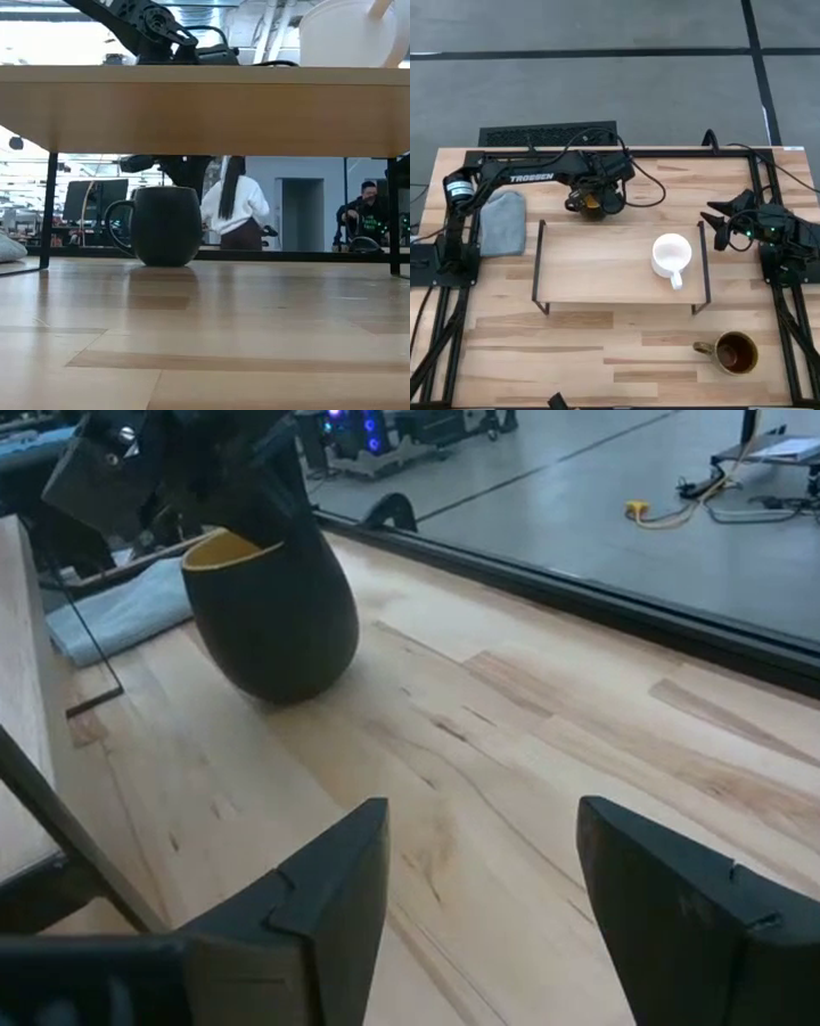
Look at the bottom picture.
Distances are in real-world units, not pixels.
The straight-line distance between point (728,525) and point (796,614) is 0.89 metres.
The dark mug at pixel (279,614) and point (658,441) are 4.39 metres apart.
From the camera's viewpoint, the farther of point (562,455) and the dark mug at pixel (279,614) is point (562,455).
In this image, the depth of point (118,445) is roughly 0.25 metres.
From where the picture was taken, point (796,614) is about 1.88 metres away.
Measured from the camera, the closer of point (169,642) and point (658,441) is point (169,642).
Point (728,525) lies at roughly 2.57 metres from the camera.
